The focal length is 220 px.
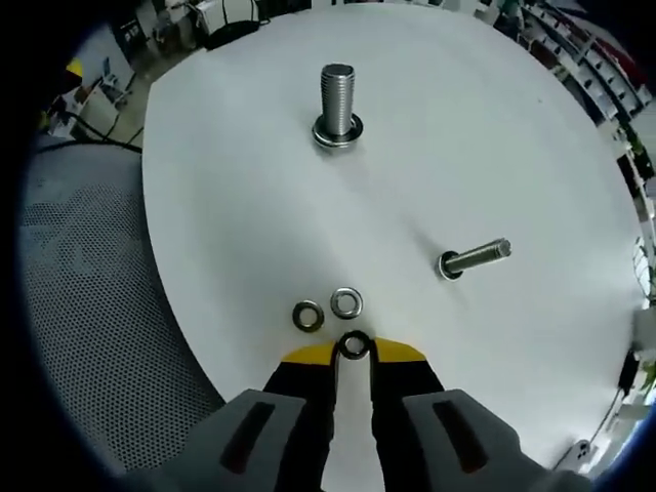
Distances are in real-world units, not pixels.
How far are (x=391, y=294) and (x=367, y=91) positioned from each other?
0.623 ft

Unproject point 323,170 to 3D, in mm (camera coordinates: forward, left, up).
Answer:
(152, 14, 55)

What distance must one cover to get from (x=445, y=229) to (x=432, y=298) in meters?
0.051

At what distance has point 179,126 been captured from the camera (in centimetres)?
16.7

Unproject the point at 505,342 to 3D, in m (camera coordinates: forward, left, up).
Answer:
(0.125, -0.131, -0.078)

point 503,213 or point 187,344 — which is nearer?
point 187,344

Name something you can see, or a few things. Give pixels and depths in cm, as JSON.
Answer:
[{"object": "bolt", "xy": [472, 257], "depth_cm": 9.7}, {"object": "stud", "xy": [336, 105], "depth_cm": 11.3}, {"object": "table", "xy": [246, 236], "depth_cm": 14.0}, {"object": "washer", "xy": [355, 344], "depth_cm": 12.5}]

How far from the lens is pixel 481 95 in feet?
0.626

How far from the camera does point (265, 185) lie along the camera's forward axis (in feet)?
0.488

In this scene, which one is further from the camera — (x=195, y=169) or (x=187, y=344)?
(x=195, y=169)

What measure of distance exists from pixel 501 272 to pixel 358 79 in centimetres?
23.1

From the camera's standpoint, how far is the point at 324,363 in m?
0.083

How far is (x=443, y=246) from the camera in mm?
141

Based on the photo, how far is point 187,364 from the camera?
0.119 meters

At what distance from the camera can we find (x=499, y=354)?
123 millimetres

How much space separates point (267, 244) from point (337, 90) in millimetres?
107

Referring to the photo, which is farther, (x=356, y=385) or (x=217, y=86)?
(x=217, y=86)

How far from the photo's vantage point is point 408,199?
0.149m
